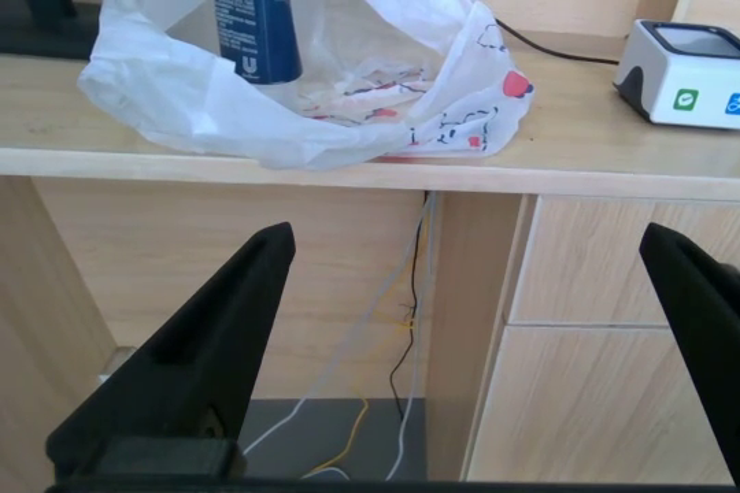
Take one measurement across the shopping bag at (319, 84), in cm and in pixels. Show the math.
True span ≈ 29.2 cm
Edge pixels: (78, 84), (532, 84)
Span in the image = 532 - 78 = 454 px
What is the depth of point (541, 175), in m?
0.30
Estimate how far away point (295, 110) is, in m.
0.36
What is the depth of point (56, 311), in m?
0.88
